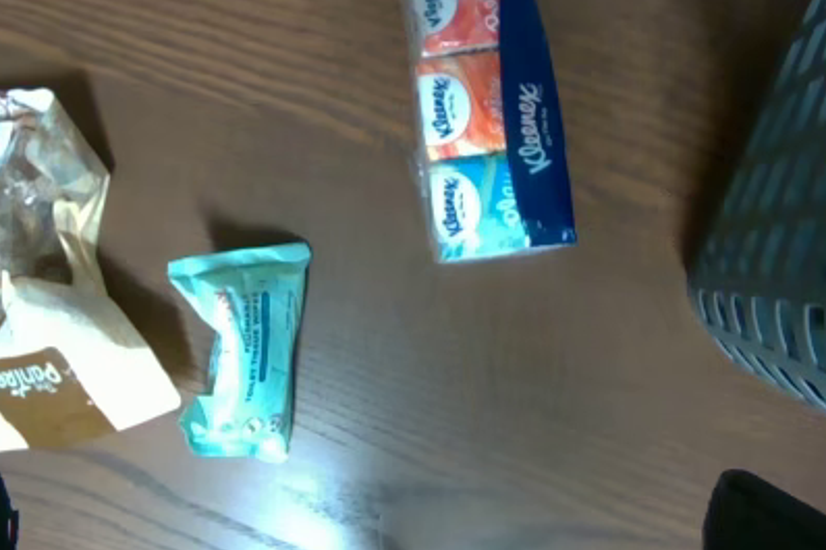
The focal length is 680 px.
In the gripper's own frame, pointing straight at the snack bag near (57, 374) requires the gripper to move down.
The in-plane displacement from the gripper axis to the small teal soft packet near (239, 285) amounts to 5 centimetres to the left and 10 centimetres down.
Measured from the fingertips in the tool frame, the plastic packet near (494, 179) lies 8 centimetres to the right, 4 centimetres down and 26 centimetres forward.
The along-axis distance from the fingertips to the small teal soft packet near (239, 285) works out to 26 centimetres.
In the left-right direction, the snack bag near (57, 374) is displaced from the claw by 15 centimetres to the left.
